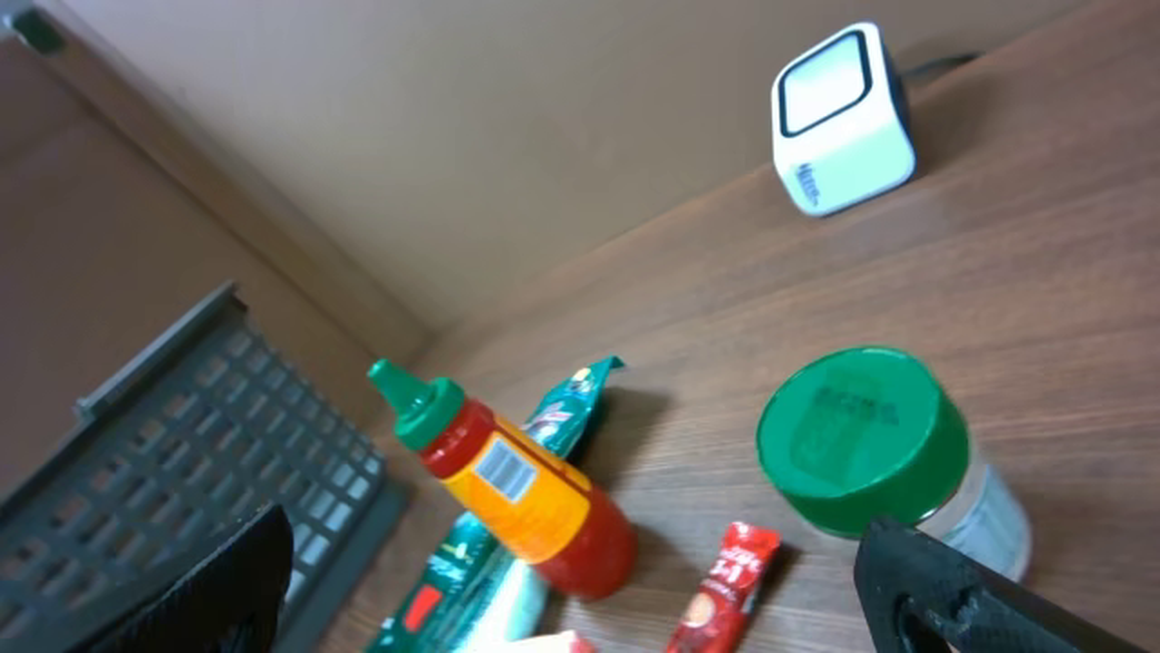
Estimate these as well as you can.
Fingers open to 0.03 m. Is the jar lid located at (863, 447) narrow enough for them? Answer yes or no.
No
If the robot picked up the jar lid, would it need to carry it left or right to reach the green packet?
left
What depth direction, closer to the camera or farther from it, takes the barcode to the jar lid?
closer
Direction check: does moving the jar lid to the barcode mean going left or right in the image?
left
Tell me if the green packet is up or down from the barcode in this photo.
down
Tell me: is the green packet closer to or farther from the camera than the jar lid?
farther
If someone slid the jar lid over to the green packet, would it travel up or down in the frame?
down
